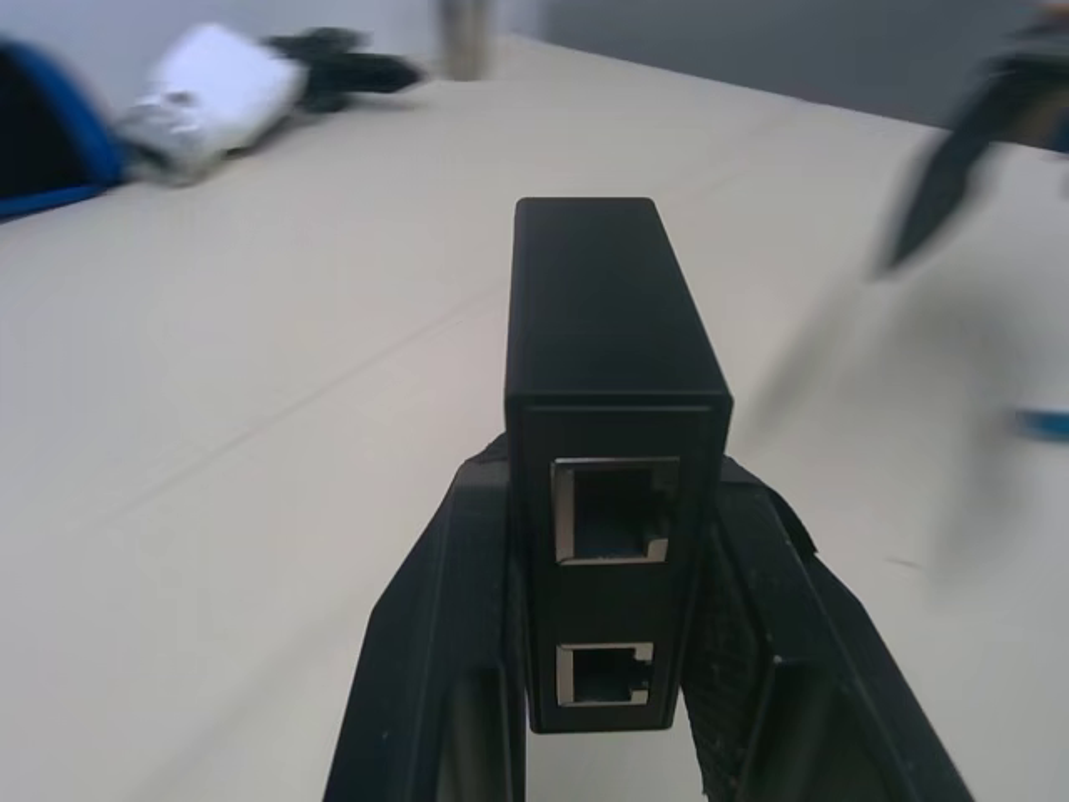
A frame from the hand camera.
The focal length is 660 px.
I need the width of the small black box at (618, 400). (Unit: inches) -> Just about 0.8 in.
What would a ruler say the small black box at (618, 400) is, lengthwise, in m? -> Approximately 0.072 m.
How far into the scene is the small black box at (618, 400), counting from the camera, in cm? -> The small black box at (618, 400) sits about 6.1 cm away.
